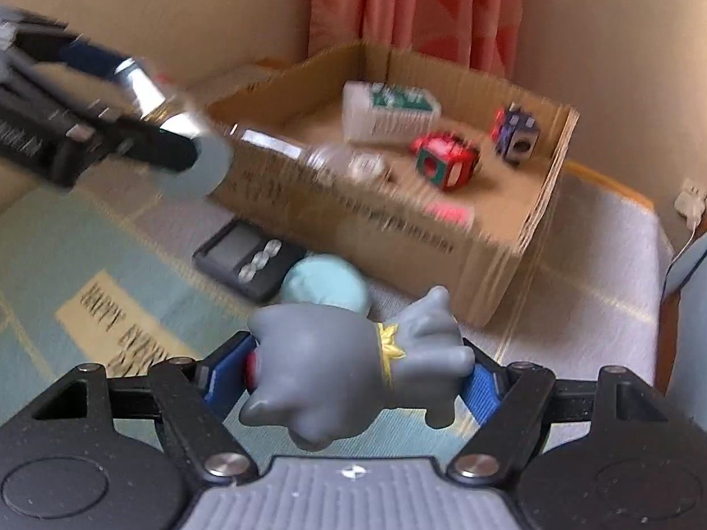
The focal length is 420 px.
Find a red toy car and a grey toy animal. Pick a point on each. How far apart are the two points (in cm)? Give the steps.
Red toy car: at (447, 161), depth: about 32.2 cm
Grey toy animal: at (325, 369), depth: about 10.9 cm
Gap in the image plane: about 12.7 cm
Depth gap = 32.2 - 10.9 = 21.3 cm
Distance = sqrt(gap in the image plane^2 + depth gap^2) = sqrt(12.7^2 + 21.3^2) = 24.8 cm
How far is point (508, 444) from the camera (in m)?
0.06
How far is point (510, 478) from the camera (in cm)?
5.4
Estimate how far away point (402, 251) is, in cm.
25.7
